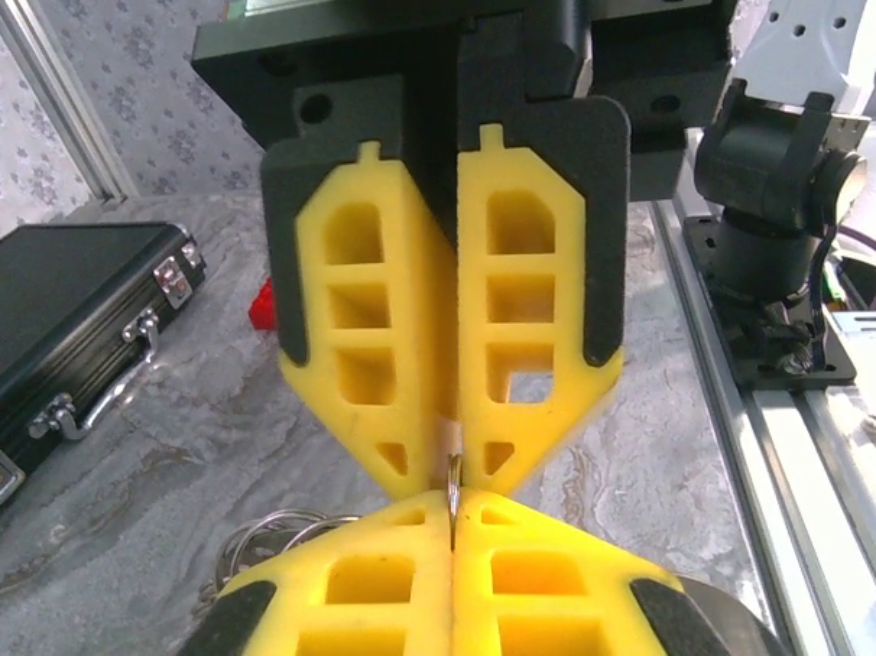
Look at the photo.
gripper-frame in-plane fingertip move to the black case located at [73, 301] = Left 0.283 m, down 0.105 m.
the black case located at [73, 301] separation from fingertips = 0.436 m.
